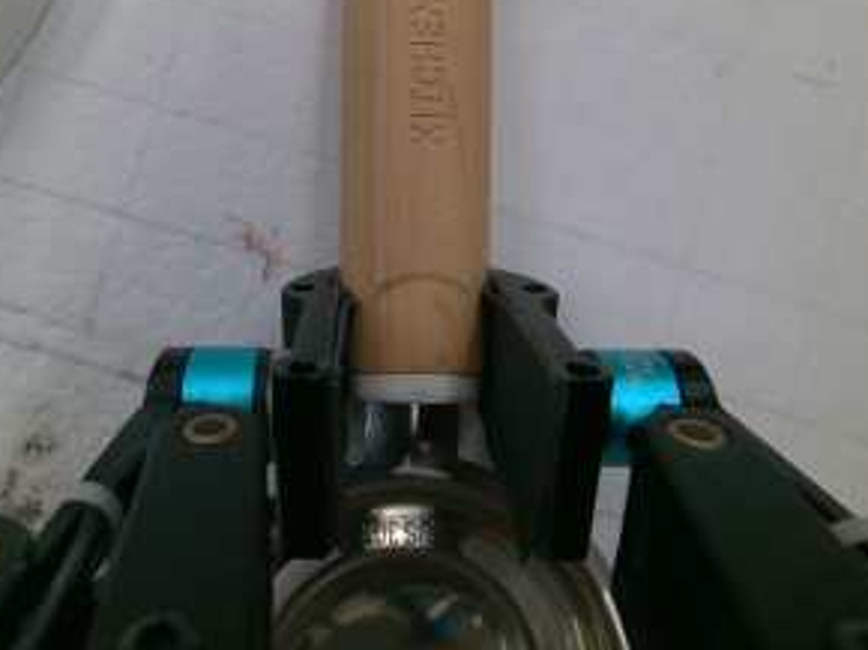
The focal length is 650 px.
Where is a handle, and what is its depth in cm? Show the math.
Position in the image: (417, 160)
Edges: (342, 155), (489, 155)
Size in the image = 489 − 342 = 147 px
Actual size ≈ 1.9 cm
Distance from the camera = focal length × actual size ÷ size in the image = 650 × 1.9 ÷ 147 = 8.4 cm
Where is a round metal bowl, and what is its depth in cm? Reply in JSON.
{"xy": [432, 594], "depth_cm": 8.5}
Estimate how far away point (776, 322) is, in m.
0.113
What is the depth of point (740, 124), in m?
0.114
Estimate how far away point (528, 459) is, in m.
0.074
